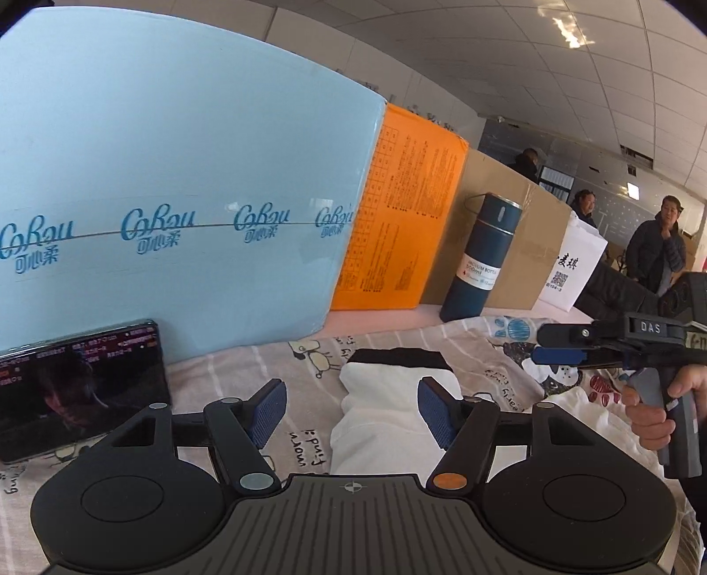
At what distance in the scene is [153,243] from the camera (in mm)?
193

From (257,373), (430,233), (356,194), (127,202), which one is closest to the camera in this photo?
(127,202)

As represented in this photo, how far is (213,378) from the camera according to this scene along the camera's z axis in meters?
0.265

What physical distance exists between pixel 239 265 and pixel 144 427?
0.197m

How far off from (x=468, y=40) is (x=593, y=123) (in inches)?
90.06

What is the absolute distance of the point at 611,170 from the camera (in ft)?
13.447

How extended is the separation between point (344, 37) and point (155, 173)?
471.4 cm

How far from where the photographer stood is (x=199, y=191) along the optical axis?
0.204 metres

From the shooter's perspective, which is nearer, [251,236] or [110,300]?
[110,300]

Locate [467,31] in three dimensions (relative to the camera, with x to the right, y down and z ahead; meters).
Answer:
(1.195, -2.891, 2.436)

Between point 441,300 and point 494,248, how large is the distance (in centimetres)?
14.3

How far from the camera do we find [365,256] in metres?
0.454

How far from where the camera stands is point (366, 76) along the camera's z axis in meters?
3.858

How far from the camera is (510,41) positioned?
2.291 metres

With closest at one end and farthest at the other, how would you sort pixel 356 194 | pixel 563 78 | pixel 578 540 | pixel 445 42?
pixel 578 540, pixel 356 194, pixel 563 78, pixel 445 42

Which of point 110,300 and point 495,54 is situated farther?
point 495,54

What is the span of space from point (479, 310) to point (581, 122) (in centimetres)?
512.4

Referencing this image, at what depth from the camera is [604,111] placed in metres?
2.704

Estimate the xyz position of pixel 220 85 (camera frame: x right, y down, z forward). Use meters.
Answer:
(-0.091, -0.148, 0.174)

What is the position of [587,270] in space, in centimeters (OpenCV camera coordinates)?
(69.0, -10.3, 79.9)

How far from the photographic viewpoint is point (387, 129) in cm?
37.4

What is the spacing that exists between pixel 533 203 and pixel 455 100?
223.63 inches

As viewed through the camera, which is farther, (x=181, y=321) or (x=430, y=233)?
(x=430, y=233)
